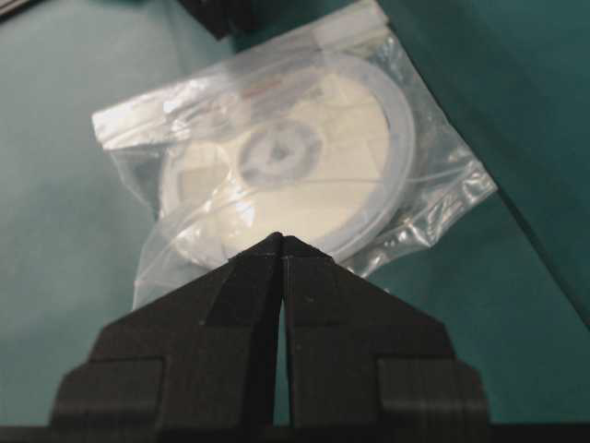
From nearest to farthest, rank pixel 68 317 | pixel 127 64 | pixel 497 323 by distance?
pixel 497 323 < pixel 68 317 < pixel 127 64

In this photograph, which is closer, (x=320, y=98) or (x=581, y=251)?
(x=581, y=251)

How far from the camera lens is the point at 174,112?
17.59 inches

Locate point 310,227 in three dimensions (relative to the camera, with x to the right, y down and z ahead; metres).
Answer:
(0.011, -0.002, 0.362)

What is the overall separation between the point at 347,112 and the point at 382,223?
8.6 centimetres

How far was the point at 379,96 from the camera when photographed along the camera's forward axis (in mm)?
386

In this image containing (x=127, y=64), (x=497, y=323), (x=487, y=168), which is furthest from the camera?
(x=127, y=64)

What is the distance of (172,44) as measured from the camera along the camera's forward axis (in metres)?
0.49

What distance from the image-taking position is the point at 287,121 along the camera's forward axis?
0.41m

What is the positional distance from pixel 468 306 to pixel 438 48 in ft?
0.60

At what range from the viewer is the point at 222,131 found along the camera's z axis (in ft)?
1.38

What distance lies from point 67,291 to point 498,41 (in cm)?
32.6

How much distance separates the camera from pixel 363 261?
1.122ft

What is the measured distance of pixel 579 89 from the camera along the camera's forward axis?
350 millimetres

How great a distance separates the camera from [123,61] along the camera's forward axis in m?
0.50

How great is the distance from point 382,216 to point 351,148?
5.4 cm

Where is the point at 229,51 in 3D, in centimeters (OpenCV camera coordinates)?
(-4.8, -13.8, 46.2)

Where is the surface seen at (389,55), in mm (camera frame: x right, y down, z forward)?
(66, -117, 402)

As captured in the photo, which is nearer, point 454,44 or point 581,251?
point 581,251

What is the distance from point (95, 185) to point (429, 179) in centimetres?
24.2

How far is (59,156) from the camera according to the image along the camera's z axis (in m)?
0.47

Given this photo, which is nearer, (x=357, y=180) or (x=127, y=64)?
(x=357, y=180)

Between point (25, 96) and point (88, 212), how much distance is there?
0.16 meters
